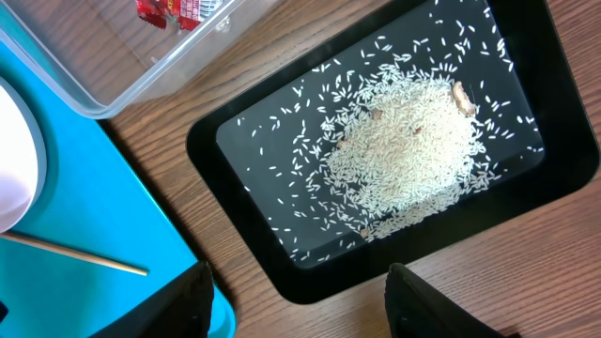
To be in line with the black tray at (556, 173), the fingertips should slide 21.7 cm right.
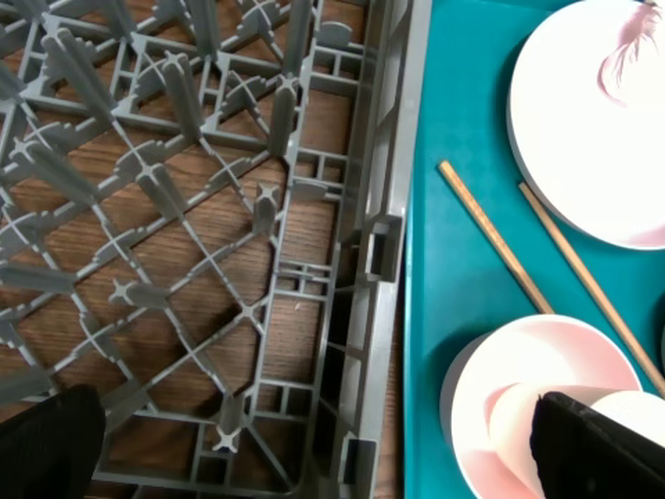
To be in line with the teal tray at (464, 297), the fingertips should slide 9.7 cm right.
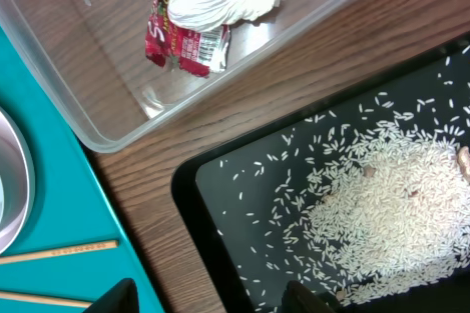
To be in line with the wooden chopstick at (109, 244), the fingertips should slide 9.8 cm left.
